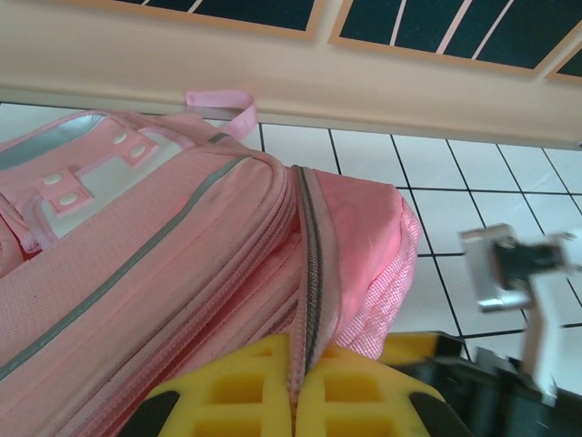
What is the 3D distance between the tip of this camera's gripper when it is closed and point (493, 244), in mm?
121

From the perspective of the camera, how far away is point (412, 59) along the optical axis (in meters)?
0.477

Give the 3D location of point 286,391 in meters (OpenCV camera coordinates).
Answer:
(0.000, 0.031, 0.065)

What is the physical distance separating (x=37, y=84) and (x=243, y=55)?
0.250 metres

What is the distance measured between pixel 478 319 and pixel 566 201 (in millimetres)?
302

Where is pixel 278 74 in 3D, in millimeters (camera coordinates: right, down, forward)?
(-14, -191, 469)

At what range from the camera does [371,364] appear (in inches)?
2.91

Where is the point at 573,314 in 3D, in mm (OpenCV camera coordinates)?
(362, 120, 454)

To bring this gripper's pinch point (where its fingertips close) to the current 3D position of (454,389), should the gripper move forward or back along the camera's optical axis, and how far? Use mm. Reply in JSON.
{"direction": "forward", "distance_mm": 38}

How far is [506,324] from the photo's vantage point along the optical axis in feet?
1.381

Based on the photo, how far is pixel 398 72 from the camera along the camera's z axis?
49.1cm

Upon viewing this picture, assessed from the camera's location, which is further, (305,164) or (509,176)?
(509,176)

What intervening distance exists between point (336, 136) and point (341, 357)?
1.514 ft

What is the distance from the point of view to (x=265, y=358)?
77mm

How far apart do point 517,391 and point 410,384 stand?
0.094 meters

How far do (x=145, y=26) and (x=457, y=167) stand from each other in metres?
0.459

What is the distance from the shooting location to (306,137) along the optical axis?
494 mm

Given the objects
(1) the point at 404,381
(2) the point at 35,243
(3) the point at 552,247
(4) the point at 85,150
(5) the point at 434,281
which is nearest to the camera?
(1) the point at 404,381

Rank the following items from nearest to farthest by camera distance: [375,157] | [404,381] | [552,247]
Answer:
1. [404,381]
2. [552,247]
3. [375,157]

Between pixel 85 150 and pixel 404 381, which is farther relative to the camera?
pixel 85 150

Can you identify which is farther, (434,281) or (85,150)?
(434,281)

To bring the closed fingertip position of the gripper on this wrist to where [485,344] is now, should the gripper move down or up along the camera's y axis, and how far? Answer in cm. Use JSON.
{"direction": "down", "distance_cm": 10.4}

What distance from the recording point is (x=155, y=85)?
18.02 inches

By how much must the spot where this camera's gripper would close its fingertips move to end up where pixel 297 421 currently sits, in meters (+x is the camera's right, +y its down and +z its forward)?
(0.000, -0.003, -0.038)

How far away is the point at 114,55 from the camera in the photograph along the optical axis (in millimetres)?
415

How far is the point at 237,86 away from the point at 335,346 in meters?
0.453

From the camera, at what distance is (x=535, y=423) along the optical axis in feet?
0.415
